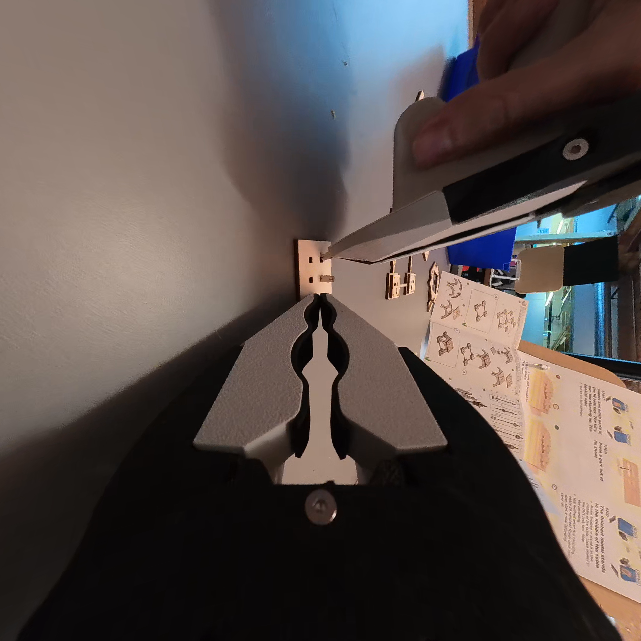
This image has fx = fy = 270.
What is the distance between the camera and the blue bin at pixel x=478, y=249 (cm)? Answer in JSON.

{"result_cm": 47.3}

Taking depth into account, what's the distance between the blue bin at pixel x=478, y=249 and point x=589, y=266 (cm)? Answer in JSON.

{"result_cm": 167.5}

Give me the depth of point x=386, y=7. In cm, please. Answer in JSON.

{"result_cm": 19.5}

